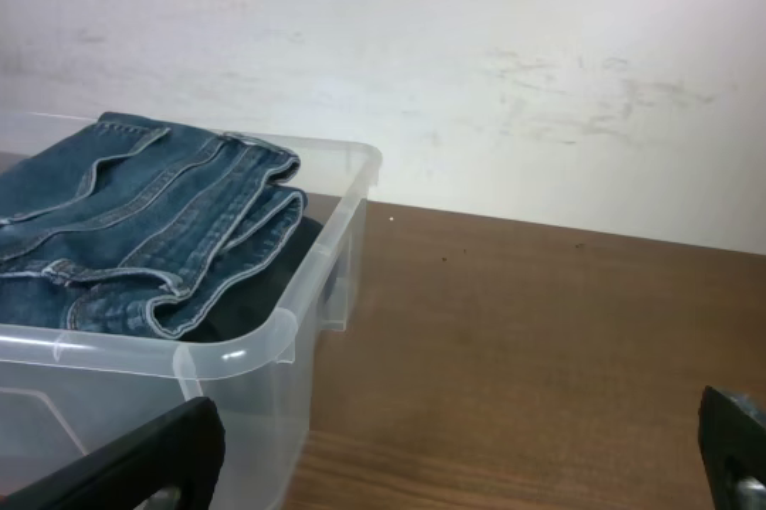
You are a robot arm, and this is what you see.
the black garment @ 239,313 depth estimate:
25.2 centimeters
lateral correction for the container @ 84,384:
left
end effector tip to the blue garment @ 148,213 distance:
26.2 centimeters
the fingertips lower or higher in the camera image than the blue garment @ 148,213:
lower
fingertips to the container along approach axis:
7.1 centimeters
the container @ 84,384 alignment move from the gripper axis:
left 14.3 centimeters, then down 5.3 centimeters
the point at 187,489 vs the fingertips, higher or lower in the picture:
lower
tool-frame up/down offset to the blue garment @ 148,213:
down 2.2 centimeters
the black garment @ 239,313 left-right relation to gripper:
left
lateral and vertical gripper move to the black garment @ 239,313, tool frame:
left 11.2 centimeters, then down 6.4 centimeters
